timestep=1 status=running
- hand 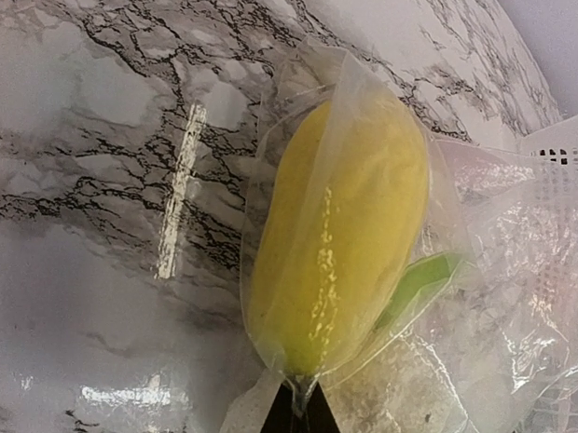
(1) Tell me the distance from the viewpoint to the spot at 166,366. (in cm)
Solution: About 11.4 cm.
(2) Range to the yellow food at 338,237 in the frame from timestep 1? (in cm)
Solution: About 9.2 cm.
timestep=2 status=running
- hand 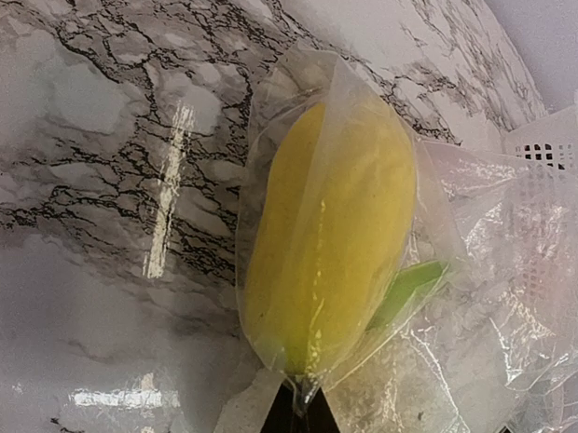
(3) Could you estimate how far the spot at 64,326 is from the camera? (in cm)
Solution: About 9.4 cm.
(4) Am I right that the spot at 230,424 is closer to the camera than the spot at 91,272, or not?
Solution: No.
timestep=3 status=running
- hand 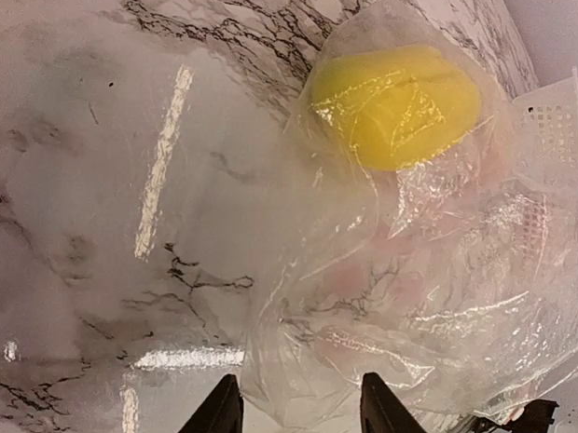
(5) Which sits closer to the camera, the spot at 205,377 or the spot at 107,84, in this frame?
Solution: The spot at 107,84.
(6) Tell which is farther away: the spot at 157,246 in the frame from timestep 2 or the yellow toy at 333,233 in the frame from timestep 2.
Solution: The spot at 157,246 in the frame from timestep 2.
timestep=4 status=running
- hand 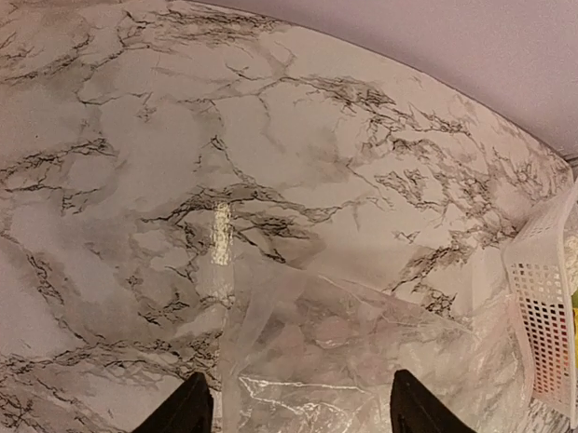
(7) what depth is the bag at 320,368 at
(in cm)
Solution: About 23.4 cm.
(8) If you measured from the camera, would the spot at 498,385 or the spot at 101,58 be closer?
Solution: The spot at 101,58.
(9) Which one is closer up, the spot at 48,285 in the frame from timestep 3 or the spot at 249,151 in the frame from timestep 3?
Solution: The spot at 48,285 in the frame from timestep 3.
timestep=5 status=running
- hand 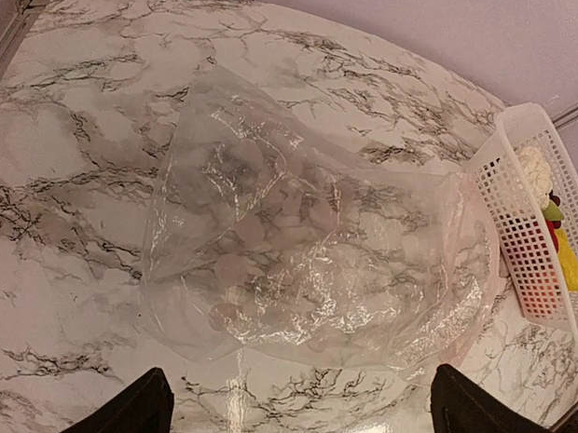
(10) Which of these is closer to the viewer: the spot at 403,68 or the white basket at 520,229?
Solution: The white basket at 520,229.
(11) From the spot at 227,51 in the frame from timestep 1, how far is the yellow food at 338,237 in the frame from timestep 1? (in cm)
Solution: About 9.6 cm.
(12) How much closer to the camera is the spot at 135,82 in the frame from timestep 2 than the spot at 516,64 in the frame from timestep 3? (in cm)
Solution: 27.5 cm.
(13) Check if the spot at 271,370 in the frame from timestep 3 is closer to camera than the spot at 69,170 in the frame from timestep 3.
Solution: No.
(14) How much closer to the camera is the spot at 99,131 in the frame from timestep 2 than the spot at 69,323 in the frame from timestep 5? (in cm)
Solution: 10.2 cm.
